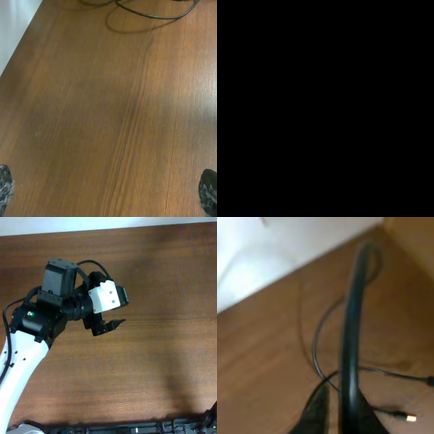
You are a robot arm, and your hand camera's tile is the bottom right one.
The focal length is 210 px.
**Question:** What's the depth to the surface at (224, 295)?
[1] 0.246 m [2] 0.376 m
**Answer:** [2]

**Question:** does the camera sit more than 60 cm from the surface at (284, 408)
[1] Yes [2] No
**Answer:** [2]

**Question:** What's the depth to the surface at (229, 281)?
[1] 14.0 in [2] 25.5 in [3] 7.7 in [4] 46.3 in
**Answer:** [1]

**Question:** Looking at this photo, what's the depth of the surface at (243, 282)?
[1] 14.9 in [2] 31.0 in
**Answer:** [1]

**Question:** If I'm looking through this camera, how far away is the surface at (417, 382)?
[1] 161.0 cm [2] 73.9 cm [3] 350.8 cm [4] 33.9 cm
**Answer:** [4]

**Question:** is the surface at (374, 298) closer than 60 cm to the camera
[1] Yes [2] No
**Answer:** [1]

